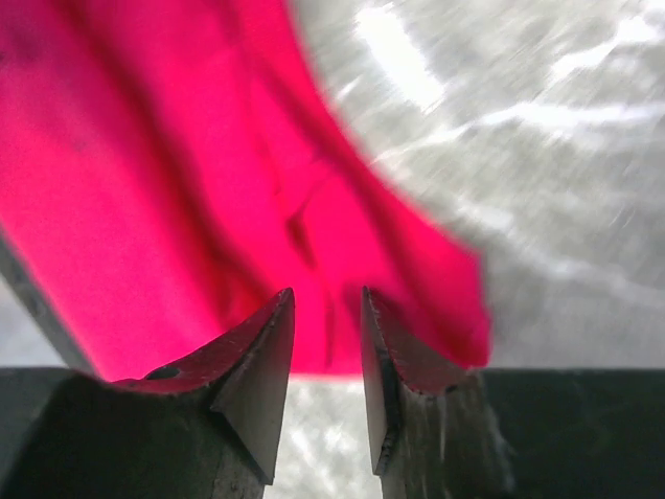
Is distance camera to the point at x=600, y=261 smaller than 2.6 in? Reply YES or NO.

NO.

Is distance camera to the point at x=202, y=52 smaller than 3.3 in? Reply YES or NO.

NO.

Is distance camera to the point at x=266, y=68 smaller than 3 in? Reply YES or NO.

NO.

Is distance camera to the point at x=66, y=48 smaller than 3 in? Reply YES or NO.

NO.

